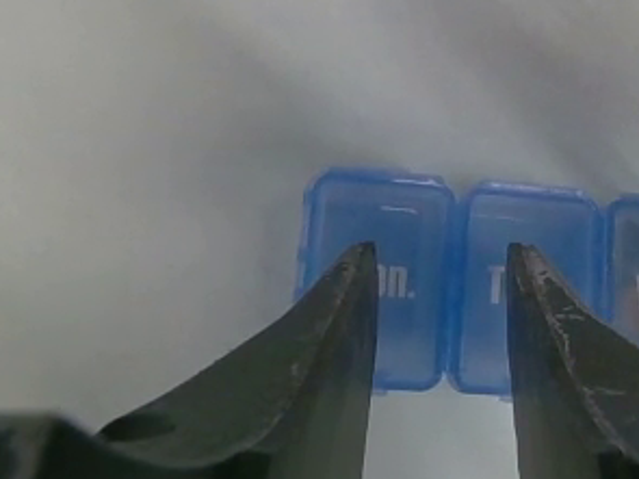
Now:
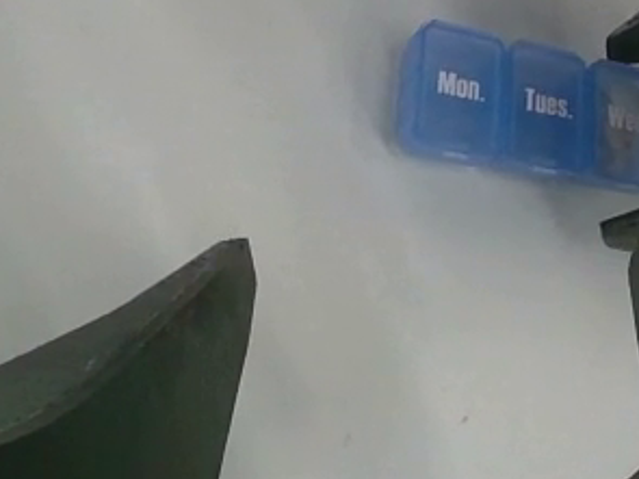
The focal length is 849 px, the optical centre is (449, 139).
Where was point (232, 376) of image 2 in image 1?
on the gripper
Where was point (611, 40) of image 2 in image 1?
moved
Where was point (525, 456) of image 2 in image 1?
out of view
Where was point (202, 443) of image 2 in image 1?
on the gripper
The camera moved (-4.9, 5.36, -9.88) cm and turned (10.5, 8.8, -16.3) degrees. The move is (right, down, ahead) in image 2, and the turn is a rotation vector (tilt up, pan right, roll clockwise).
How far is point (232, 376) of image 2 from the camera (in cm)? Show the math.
In image 1: it moves with the camera, so can't triangulate
Depth by eye ≈ 13.9 cm
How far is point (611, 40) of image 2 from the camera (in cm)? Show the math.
In image 1: it moved, so can't triangulate
Depth by eye ≈ 27.1 cm
